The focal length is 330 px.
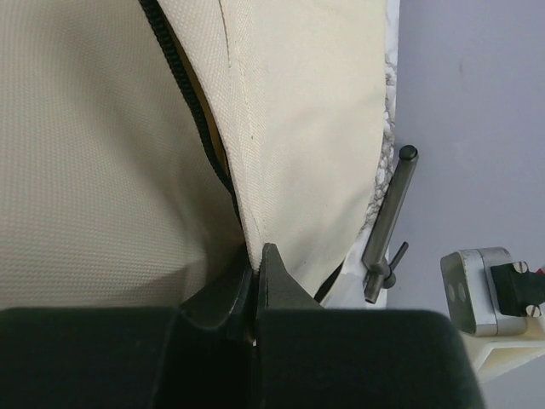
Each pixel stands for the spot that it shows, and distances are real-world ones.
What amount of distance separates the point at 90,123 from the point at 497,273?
0.575 ft

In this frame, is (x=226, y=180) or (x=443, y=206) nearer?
(x=226, y=180)

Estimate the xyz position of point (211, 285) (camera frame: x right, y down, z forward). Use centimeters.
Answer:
(-1.8, 2.2, 9.5)

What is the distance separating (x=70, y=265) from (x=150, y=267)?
0.081ft

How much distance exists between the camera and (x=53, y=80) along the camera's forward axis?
3.56 inches

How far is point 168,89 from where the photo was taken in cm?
12.2

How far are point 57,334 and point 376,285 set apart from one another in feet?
1.534

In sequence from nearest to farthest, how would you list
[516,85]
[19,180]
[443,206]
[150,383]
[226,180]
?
[150,383] < [19,180] < [226,180] < [516,85] < [443,206]

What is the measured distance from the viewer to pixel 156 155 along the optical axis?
0.119 meters

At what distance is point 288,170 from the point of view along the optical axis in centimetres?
18.9

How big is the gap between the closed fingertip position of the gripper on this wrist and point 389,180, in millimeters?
391

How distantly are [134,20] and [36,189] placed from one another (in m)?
0.064

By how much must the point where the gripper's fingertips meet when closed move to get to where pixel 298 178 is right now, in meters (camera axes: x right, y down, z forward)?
(0.020, -0.037, 0.050)

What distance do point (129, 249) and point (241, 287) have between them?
0.038 m

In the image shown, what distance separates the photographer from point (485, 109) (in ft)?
1.433

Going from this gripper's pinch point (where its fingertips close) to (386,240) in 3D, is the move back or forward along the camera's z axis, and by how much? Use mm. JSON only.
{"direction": "forward", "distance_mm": 304}

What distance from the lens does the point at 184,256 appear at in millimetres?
123

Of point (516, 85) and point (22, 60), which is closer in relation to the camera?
point (22, 60)

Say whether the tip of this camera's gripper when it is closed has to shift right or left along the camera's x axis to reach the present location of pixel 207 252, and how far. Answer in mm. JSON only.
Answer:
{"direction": "left", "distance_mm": 21}

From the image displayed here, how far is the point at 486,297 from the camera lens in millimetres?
154

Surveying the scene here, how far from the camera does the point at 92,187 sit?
0.096 meters

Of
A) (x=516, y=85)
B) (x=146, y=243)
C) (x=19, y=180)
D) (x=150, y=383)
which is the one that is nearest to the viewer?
(x=150, y=383)

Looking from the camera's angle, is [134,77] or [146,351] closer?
[146,351]

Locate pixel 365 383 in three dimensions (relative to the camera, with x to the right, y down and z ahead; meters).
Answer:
(0.008, 0.015, 0.029)

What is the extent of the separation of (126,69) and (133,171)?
0.034 metres

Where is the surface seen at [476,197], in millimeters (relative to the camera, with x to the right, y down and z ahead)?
(290, -16, 477)

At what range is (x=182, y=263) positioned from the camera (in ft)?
0.400
